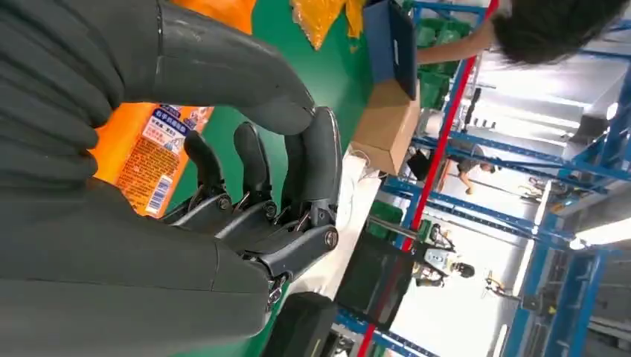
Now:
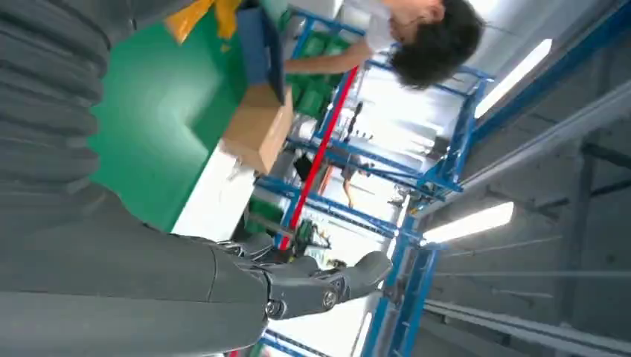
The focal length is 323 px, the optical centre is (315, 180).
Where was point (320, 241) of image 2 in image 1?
[442, 243]
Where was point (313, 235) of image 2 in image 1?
[435, 237]
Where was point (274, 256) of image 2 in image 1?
[400, 260]
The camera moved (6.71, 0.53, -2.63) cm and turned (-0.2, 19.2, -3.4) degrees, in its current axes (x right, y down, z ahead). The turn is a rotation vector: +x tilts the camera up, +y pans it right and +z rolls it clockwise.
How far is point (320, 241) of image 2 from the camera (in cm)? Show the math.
Match in image 1: (442, 243)
Lens distortion: small
Without the rotation = (442, 243) rotated by (0.2, -19.2, 3.4) degrees = (324, 241)
Shift in x = 324 − 320 = 4 px, too small to triangulate
Depth ≈ 416.1 cm
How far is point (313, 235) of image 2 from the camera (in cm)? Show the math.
Match in image 1: (435, 237)
Lens distortion: small
Without the rotation = (435, 237) rotated by (0.2, -19.2, 3.4) degrees = (318, 236)
Shift in x = 318 − 313 = 5 px, too small to triangulate
Depth ≈ 415.6 cm
